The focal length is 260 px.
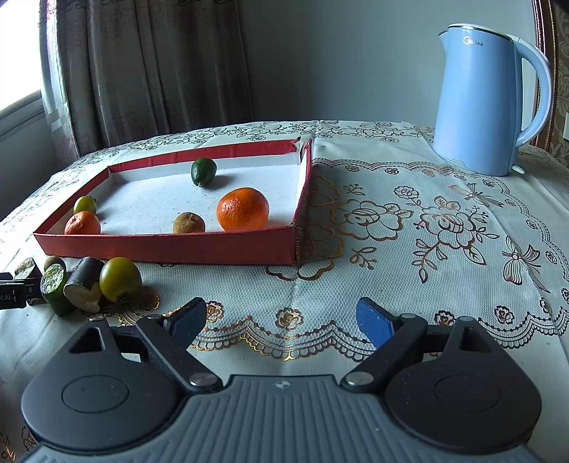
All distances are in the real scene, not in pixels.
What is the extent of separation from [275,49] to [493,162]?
104.6cm

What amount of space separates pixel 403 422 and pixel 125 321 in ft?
0.617

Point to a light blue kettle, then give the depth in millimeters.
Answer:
[479, 99], 262 millimeters

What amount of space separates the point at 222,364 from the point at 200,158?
24.8 centimetres

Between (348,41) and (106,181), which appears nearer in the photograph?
(106,181)

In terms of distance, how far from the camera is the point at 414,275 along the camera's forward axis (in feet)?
0.582

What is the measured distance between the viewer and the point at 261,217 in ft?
0.693

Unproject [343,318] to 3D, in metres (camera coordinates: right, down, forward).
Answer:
(0.038, 0.050, 0.155)

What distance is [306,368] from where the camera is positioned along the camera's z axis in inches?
5.19

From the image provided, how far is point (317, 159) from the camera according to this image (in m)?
0.350

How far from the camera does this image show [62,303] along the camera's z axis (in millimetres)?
158

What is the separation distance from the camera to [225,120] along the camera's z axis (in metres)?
1.148

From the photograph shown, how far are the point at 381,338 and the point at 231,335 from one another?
9.2 cm

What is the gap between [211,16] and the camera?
0.834m

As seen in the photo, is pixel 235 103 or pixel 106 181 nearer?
pixel 106 181

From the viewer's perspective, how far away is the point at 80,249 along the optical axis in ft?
0.686

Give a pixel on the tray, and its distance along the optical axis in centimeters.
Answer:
[294,228], 17.9 centimeters

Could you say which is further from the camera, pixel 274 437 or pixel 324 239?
pixel 324 239

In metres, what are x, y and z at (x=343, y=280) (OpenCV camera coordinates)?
(0.043, 0.030, 0.179)
